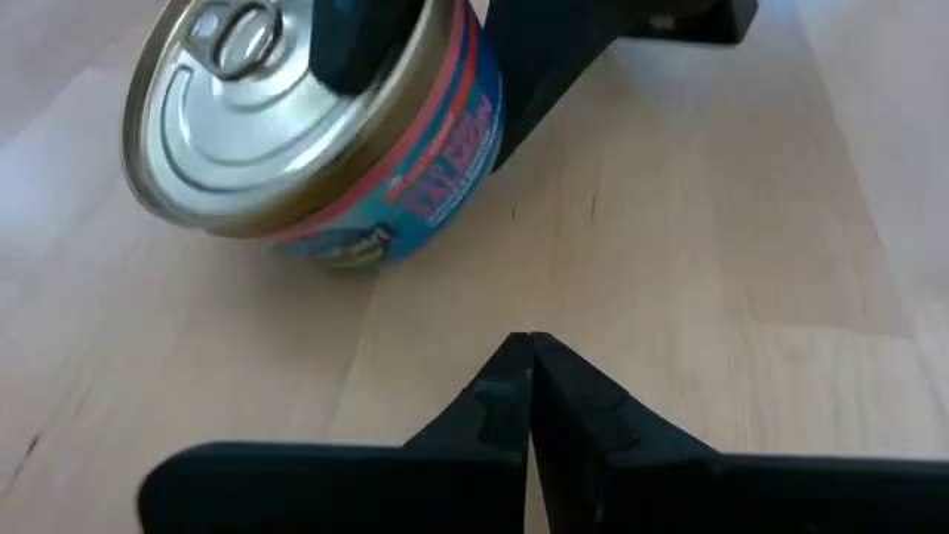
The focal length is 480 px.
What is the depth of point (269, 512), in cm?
3.5
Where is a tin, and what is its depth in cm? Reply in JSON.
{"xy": [282, 163], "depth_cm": 9.6}
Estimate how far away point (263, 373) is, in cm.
11.9
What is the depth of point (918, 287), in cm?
13.0
